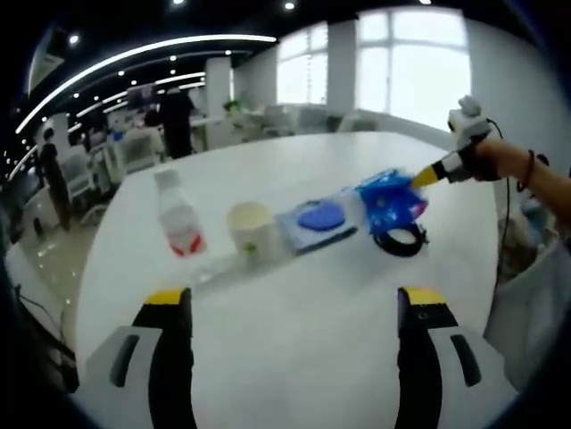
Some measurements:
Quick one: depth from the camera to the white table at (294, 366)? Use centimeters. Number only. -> 15.5
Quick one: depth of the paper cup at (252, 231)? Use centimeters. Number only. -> 24.4
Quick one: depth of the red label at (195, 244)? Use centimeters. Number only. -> 21.4
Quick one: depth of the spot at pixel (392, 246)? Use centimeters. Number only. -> 30.8
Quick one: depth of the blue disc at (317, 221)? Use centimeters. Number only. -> 36.8
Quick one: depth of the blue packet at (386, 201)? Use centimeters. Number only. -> 25.5
